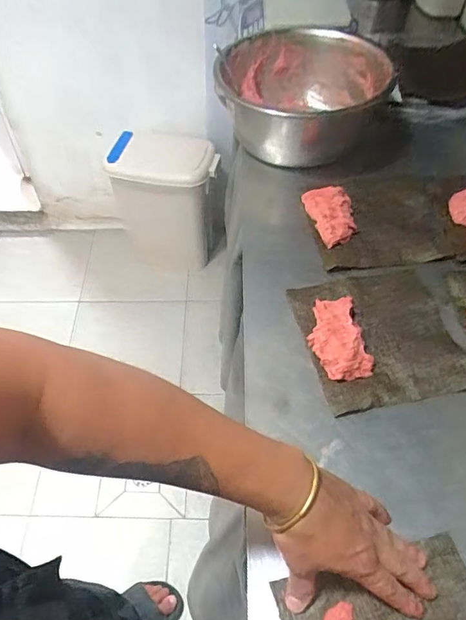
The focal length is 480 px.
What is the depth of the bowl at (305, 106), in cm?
85.1
